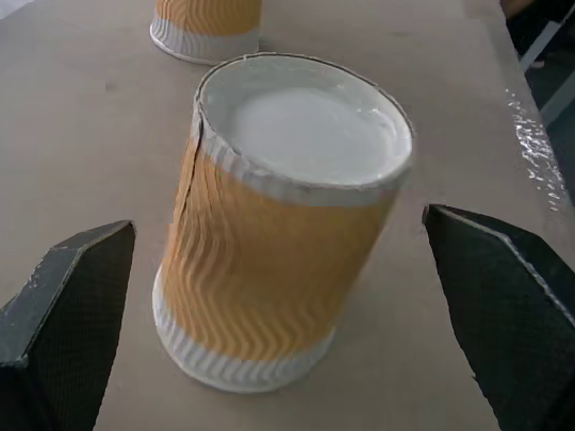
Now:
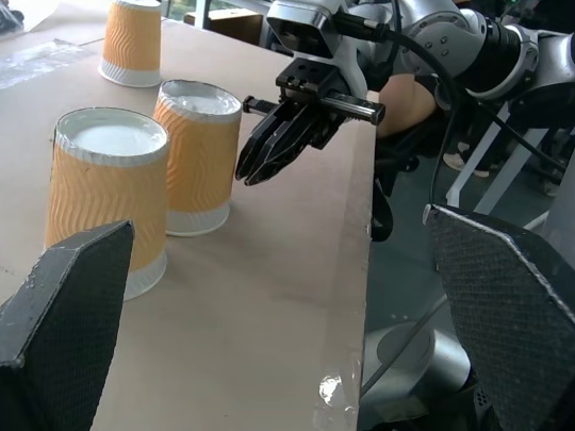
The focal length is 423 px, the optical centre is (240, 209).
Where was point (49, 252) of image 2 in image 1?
on the gripper
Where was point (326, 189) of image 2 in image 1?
[506, 134]
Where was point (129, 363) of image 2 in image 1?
out of view
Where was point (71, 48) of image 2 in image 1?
out of view
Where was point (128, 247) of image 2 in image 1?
on the gripper
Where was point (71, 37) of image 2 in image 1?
out of view
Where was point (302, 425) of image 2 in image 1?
out of view
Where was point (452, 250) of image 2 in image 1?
on the gripper
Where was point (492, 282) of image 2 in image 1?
on the gripper
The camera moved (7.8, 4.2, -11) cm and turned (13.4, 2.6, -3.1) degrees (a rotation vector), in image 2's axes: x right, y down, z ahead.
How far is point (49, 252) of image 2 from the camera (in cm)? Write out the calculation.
Same point in image 1: it moves with the camera, so can't triangulate
Depth ≈ 7.5 cm
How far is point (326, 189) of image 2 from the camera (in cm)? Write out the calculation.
Same point in image 1: (506, 134)
Lens distortion: small
With the camera's turn undone = (506, 134) rotated by (-13.4, -2.6, 3.1) degrees = (478, 248)
Parallax in x = 478 − 326 = 152 px
Pixels from centre = 478 − 240 = 238 px
Depth = (focal length × move right − pixels from centre × move ahead) ÷ parallax = (423 × 7.8 − 238 × (-11)) ÷ 152 = (3299.4 − (-2618)) ÷ 152 = 5917.4 ÷ 152 = 38.9 cm
